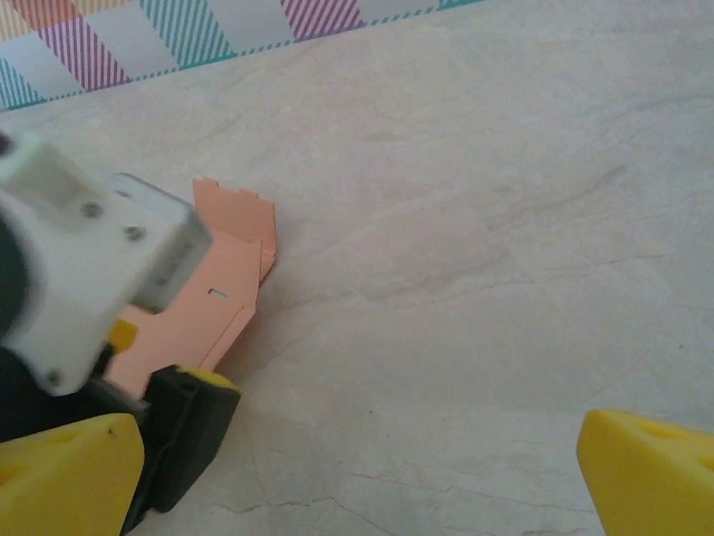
Which is nearer in depth, the paper box @ x=218, y=296 or the spot at pixel x=408, y=284?
Answer:
Should be the spot at pixel x=408, y=284.
quick q: the spot at pixel x=537, y=299 under 10 cm from the cam? Yes or no?
Answer:
No
The spot at pixel x=643, y=514 and the spot at pixel x=172, y=400: which is further from the camera?
Answer:
The spot at pixel x=172, y=400 is the farther one.
How far away from the viewer does the spot at pixel x=688, y=80 sit in centimetres? No need to be exact.
Answer:
The camera is 30 cm from the spot at pixel x=688, y=80.
what is distance between the spot at pixel x=688, y=80 and the paper box @ x=218, y=296
(in centimetres) No need to be exact.
Answer:
~37 cm
Which is more close to camera, the spot at pixel x=124, y=84 or the spot at pixel x=561, y=39?
Answer:
The spot at pixel x=561, y=39, I think.
